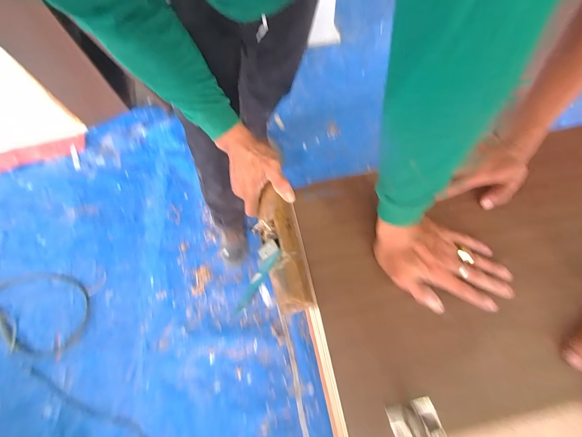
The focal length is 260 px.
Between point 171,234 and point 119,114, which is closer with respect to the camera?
point 171,234

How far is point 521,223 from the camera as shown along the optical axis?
17.68 inches

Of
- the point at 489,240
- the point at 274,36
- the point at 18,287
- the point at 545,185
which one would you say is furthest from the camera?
the point at 18,287

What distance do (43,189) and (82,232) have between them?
0.357 metres

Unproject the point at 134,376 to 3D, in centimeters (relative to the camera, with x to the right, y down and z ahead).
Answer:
(-55.9, 56.6, 93.3)

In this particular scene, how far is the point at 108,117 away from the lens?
1410mm

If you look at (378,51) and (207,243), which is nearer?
(207,243)

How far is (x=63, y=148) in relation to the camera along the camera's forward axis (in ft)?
4.446

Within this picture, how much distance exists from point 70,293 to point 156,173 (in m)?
0.610

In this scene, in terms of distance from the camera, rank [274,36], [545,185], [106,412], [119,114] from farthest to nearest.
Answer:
[119,114]
[106,412]
[545,185]
[274,36]

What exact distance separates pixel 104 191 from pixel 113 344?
0.698m

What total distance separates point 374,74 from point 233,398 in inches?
65.83

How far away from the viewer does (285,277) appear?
37.1 centimetres

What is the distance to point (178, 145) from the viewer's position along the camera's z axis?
127.6 centimetres

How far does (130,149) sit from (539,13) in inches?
60.12

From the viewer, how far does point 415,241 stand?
1.245 feet

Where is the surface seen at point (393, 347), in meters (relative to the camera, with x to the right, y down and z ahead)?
(0.145, 0.182, 0.369)

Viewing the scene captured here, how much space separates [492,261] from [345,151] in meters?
0.951

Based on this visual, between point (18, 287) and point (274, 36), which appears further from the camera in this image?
point (18, 287)

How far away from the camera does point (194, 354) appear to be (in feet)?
3.114

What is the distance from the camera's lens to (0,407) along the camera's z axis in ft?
2.914

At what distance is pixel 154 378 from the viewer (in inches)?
36.43

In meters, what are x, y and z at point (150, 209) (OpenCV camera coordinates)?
(-0.643, -0.041, 1.194)
